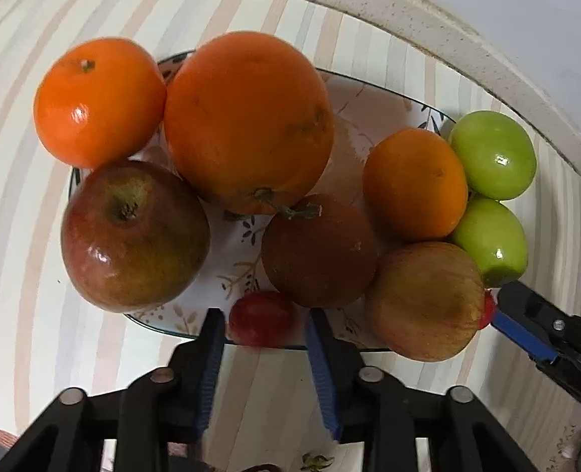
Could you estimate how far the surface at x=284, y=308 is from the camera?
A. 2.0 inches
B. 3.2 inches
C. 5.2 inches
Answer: C
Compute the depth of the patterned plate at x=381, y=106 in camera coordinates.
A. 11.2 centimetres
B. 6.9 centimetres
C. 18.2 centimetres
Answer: C
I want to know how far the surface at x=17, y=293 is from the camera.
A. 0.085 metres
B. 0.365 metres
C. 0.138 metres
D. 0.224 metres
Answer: C
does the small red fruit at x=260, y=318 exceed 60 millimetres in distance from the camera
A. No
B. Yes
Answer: B
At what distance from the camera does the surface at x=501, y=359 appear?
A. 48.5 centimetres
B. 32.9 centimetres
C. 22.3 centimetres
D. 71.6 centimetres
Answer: C
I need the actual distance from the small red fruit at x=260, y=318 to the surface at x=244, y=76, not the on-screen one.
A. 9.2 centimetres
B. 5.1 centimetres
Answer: A
